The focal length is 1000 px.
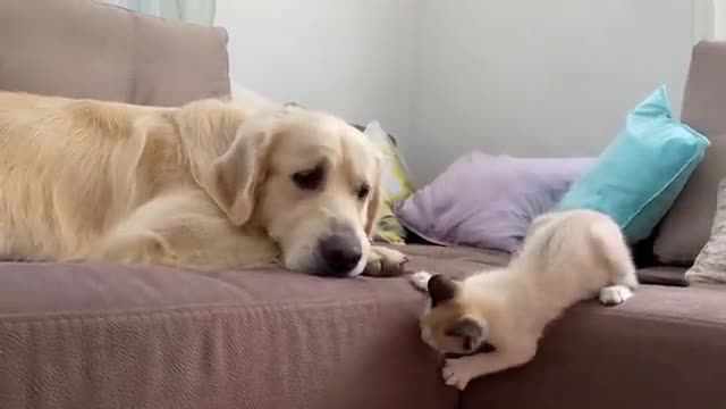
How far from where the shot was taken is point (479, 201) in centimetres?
276

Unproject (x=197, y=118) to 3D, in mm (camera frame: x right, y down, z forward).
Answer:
(-279, -145, 1689)

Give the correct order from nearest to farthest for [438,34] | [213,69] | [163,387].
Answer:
[163,387], [213,69], [438,34]

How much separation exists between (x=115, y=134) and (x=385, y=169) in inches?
19.4

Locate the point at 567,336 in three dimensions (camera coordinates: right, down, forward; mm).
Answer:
(296, 191, 1444)

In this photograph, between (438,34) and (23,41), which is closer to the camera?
(23,41)

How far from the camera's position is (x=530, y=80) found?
11.4 ft

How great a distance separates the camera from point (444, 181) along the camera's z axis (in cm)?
295

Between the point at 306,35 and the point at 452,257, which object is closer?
the point at 452,257

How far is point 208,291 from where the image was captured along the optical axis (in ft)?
3.75

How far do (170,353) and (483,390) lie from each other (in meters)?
0.61

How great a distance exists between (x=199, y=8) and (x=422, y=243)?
91 cm

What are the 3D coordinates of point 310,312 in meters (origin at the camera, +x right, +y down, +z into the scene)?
(-0.07, 0.13, 1.24)

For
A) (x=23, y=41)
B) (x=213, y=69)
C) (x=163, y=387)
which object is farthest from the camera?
(x=213, y=69)

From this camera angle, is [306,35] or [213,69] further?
[306,35]

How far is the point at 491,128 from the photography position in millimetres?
3598

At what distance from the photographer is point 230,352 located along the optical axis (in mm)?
1116

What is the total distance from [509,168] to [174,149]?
139 centimetres

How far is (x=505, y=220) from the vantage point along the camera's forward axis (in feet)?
8.60

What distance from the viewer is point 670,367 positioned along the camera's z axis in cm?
135

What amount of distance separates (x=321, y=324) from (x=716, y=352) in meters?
0.52

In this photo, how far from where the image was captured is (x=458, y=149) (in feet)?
12.1

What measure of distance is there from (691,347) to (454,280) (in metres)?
0.42
